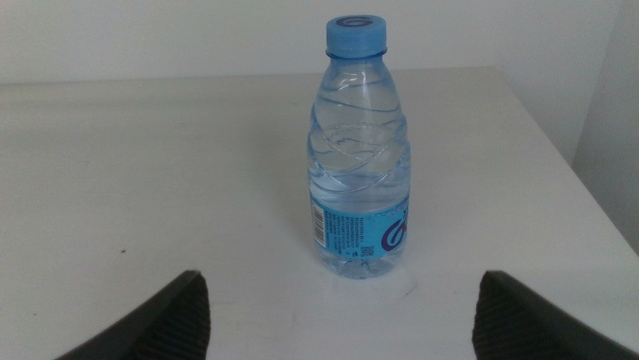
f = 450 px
To face the blue cap head-on, the hand should translate 0.4 inches to the right and 2.4 inches up.
The side offset from the fingertips to the bottle works out to 0.6 inches to the right.
The approach-axis offset between the TCP and the blue cap is 5.3 inches.
